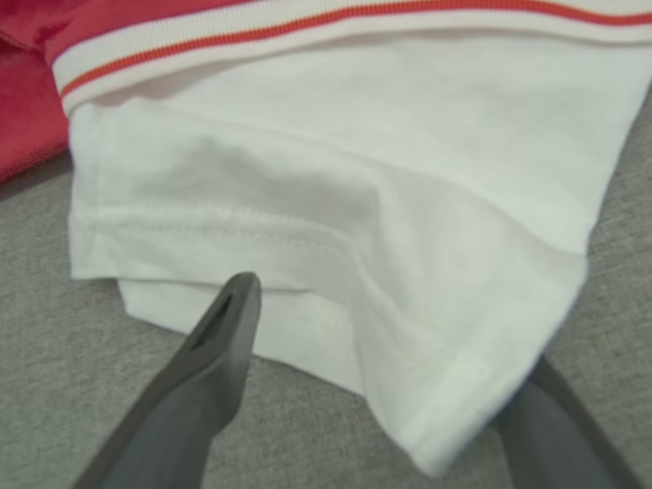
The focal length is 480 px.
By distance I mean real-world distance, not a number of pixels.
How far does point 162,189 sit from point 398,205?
0.180ft

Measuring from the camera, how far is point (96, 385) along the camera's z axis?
4.66 inches

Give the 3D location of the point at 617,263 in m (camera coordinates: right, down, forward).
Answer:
(0.061, 0.004, 0.098)

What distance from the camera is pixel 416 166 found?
10.8cm

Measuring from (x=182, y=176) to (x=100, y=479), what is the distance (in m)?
0.064

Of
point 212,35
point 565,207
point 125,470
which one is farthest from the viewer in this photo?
point 212,35

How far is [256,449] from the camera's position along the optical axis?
10.1cm

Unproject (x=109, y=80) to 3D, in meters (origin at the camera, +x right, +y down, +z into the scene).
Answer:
(-0.056, -0.042, 0.125)

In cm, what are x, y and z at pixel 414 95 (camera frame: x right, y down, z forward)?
(2.1, -3.4, 11.1)

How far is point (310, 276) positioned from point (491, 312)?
0.142 ft

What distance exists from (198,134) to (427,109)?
0.051 meters

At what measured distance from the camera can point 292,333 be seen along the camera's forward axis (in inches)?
4.21

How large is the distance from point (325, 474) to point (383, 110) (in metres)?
0.081

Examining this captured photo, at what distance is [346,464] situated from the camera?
0.095 metres

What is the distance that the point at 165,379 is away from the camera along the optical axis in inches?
3.05

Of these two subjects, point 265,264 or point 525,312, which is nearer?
point 525,312

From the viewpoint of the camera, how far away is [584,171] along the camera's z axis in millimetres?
99

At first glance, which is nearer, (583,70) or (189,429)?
(189,429)

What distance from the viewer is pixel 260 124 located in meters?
0.118

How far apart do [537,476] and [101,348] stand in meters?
0.104

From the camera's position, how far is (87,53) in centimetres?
12.9

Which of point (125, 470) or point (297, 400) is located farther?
point (297, 400)

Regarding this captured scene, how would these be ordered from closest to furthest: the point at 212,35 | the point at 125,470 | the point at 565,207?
1. the point at 125,470
2. the point at 565,207
3. the point at 212,35
